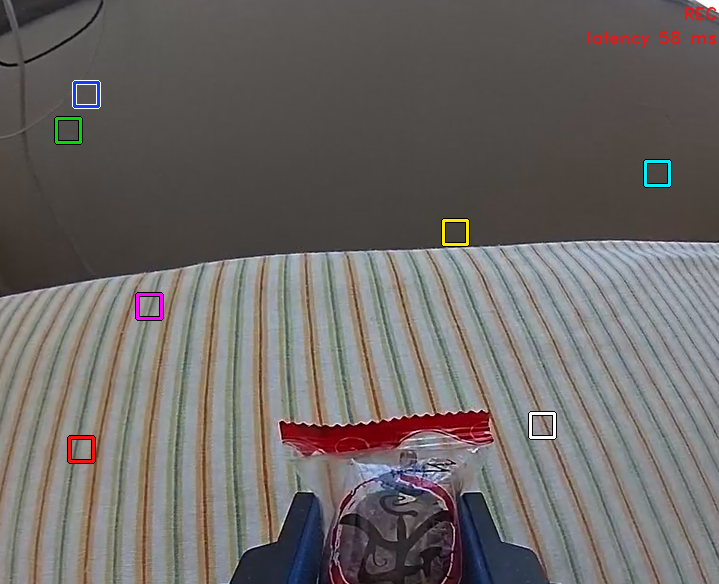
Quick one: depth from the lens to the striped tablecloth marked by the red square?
13.9 centimeters
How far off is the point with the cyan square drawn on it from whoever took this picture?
61.3 centimeters
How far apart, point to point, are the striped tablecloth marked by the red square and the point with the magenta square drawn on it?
7.1 centimeters
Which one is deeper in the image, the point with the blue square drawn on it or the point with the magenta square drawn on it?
the point with the blue square drawn on it
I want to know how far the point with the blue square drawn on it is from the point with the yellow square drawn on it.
46.5 centimeters
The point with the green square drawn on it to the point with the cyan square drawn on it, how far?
75.3 centimeters
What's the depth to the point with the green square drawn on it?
43.1 centimeters
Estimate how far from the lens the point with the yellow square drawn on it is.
61.7 centimeters
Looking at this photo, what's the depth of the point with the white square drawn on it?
15.7 centimeters
